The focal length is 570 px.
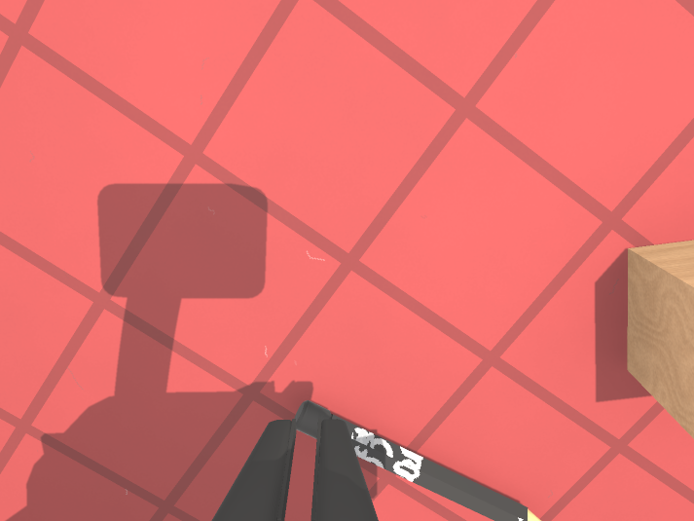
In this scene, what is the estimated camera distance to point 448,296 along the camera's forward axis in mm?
176

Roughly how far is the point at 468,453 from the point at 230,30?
0.151 m

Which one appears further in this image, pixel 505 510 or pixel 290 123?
pixel 505 510

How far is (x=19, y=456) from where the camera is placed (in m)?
0.195

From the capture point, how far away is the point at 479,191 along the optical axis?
6.55 inches

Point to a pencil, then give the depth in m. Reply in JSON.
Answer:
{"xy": [420, 469], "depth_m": 0.184}

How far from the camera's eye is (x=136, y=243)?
0.172m

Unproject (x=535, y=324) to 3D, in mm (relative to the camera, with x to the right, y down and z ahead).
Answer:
(59, 20, 178)

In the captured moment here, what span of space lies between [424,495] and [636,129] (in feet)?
0.443

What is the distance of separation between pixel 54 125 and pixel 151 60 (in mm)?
34

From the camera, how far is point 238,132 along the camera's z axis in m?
0.162

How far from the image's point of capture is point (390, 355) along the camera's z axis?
18.2 cm

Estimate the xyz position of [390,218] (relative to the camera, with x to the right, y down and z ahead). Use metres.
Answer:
(0.013, -0.012, 0.169)

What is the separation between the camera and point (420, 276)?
0.174m

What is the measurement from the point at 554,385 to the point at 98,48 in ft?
0.555

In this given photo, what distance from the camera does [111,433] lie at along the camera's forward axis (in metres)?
0.192
